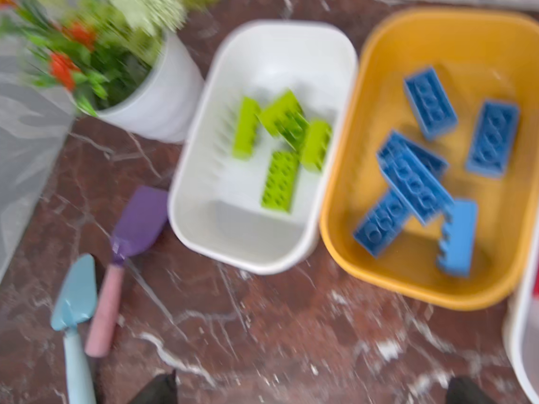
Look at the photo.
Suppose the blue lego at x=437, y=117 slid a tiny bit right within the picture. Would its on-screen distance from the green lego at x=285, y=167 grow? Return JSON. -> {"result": "yes"}
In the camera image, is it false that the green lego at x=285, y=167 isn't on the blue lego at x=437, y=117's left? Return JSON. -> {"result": "yes"}
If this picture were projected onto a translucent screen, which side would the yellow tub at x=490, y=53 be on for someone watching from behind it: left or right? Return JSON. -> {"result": "left"}
